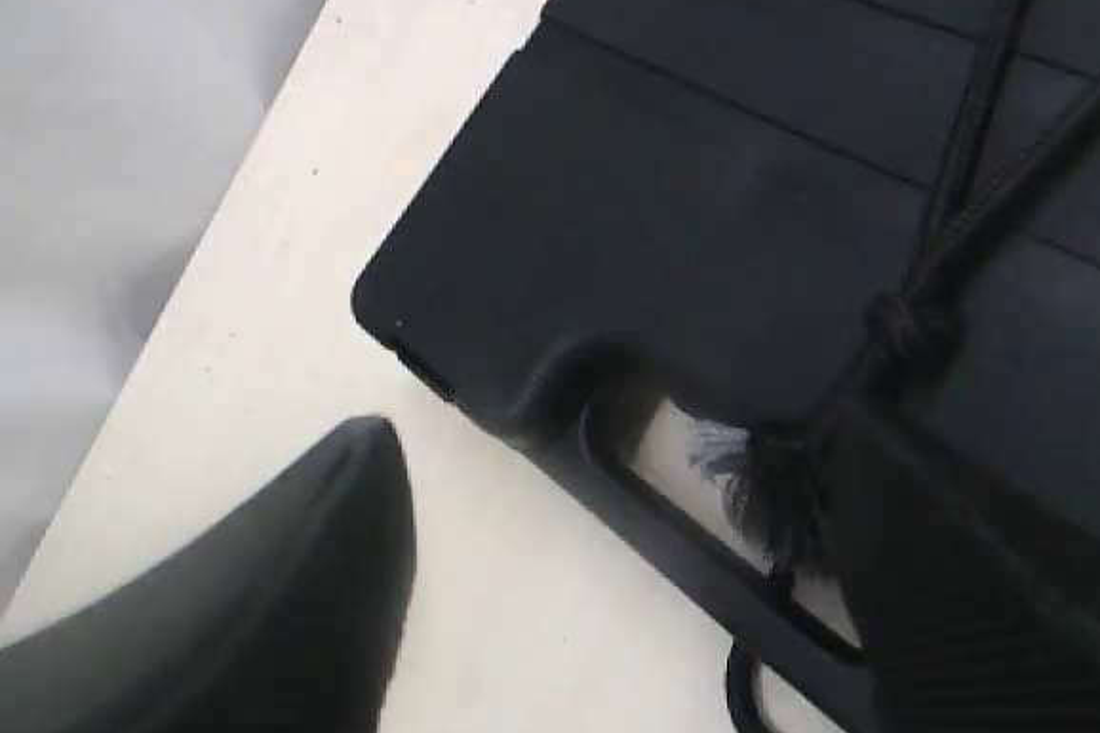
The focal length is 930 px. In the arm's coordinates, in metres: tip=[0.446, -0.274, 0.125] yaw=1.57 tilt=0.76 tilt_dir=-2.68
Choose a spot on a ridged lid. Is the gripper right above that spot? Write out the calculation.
Ridged lid: at (762, 178)
Spot straight below the gripper: (770, 538)
Gap right in the picture ≈ -0.001 m
Gap up in the picture ≈ 0.087 m
Picture right, in the arm's axes = (cos(yaw), sin(yaw)) = (cos(1.57), sin(1.57)) = (0.001, 1.000)
Picture up, in the arm's axes = (-sin(yaw), cos(yaw)) = (-1.000, 0.001)
Move = gap right · picture right + gap up · picture up = -0.001 · (0.001, 1.000) + 0.087 · (-1.000, 0.001) = (-0.087, -0.001) m
Target = tip + move = (0.446, -0.274) + (-0.087, -0.001) = (0.359, -0.275) m
Length of the move = √((-0.087)² + (-0.001)²) = 0.087 m
Lined up (within 0.02 m)? 0.087 ≥ 0.02, so no
